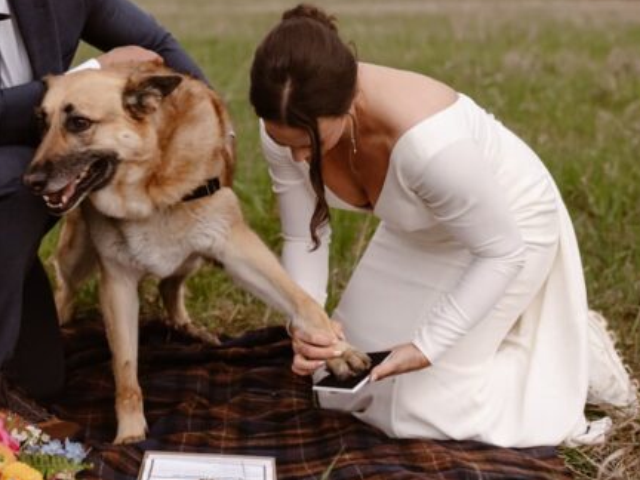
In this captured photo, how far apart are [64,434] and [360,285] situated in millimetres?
1505

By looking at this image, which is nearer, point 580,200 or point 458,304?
point 458,304

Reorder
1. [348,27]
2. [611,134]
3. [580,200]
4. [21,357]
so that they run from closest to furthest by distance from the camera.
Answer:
[21,357] < [580,200] < [611,134] < [348,27]

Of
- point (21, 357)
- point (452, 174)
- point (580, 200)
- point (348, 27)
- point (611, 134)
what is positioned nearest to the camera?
point (452, 174)

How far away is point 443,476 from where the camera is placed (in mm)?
3254

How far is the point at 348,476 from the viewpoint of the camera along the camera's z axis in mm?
3294

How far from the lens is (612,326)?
16.0ft

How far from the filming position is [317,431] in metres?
3.79

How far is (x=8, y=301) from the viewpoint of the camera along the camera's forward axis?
11.8ft

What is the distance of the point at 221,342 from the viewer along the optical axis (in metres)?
4.71

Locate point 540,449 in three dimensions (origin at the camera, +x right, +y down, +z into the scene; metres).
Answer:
(0.82, 0.79, 3.59)

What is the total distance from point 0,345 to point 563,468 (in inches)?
90.0

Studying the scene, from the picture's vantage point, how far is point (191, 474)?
323cm

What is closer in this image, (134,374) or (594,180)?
(134,374)

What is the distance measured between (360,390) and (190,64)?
197cm

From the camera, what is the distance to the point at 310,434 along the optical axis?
3.76 meters

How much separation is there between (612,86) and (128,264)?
24.8ft

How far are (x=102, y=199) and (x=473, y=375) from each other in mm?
1744

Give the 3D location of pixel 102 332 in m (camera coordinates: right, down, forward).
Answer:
(-1.24, 0.53, 4.82)

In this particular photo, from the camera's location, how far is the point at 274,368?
4.46 metres

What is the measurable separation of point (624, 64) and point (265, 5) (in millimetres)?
24214

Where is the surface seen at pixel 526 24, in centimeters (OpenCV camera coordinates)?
(437, -466, 1884)

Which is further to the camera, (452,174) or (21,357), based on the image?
(21,357)
